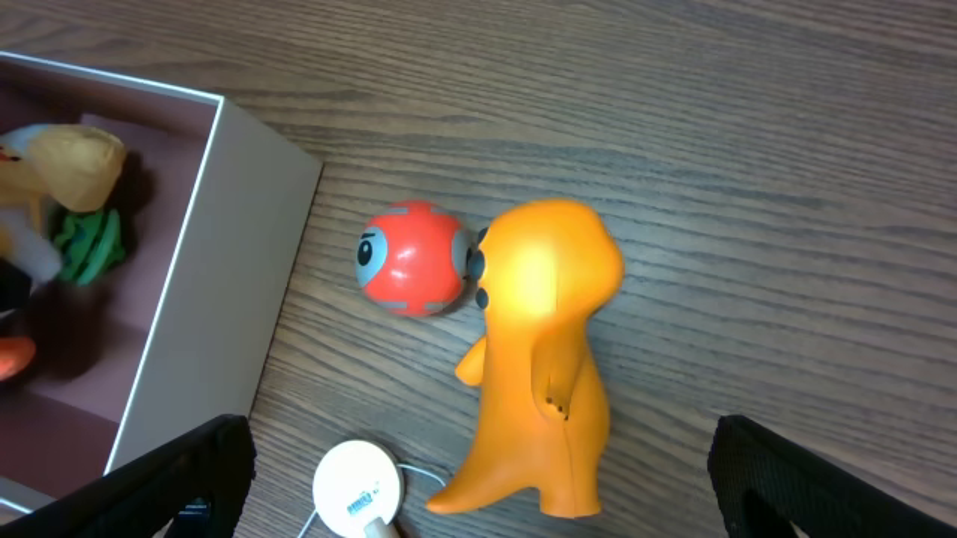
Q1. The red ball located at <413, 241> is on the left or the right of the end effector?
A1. left

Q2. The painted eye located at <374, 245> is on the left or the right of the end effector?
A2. left

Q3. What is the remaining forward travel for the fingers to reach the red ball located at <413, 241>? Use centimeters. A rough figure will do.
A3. 14 cm

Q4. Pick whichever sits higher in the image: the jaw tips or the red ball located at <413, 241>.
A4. the red ball located at <413, 241>

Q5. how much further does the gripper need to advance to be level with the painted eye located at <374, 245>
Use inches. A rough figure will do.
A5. 5 in

